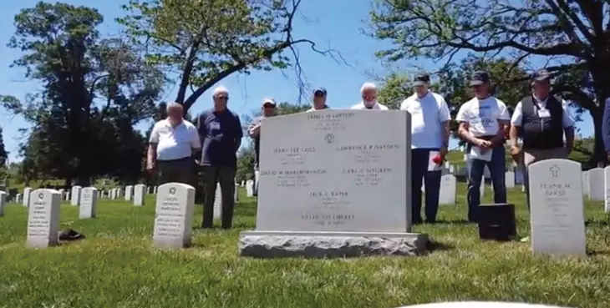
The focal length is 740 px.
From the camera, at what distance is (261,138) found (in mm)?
7359

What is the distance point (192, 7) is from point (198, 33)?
811mm

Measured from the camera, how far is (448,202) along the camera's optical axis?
17.7m

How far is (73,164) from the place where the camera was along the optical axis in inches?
2074

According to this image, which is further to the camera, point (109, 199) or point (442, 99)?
point (109, 199)

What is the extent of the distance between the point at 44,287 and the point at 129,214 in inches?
457

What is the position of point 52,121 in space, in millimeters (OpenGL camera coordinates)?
(-17973, 2317, -52281)

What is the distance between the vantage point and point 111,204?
938 inches

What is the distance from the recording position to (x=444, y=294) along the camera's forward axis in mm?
4562

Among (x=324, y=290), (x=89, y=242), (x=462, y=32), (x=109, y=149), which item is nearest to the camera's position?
(x=324, y=290)

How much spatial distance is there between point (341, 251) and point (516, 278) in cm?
202

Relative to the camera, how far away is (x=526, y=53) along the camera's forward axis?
95.6 ft

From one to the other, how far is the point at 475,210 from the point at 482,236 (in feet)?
5.50

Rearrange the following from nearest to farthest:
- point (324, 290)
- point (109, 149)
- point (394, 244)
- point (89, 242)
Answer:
point (324, 290) < point (394, 244) < point (89, 242) < point (109, 149)

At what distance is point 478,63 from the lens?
95.8 feet

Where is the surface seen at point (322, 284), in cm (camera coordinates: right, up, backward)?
(12, -91, -511)

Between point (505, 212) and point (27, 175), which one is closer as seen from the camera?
point (505, 212)

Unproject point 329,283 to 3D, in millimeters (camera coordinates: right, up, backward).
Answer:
(171, -900, -5109)

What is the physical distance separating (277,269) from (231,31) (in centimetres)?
1766

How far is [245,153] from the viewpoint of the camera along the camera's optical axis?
71062 mm

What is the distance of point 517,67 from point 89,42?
34254 mm

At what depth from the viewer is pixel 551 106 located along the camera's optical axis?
7.68 m

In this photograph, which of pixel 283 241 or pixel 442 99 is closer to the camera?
pixel 283 241
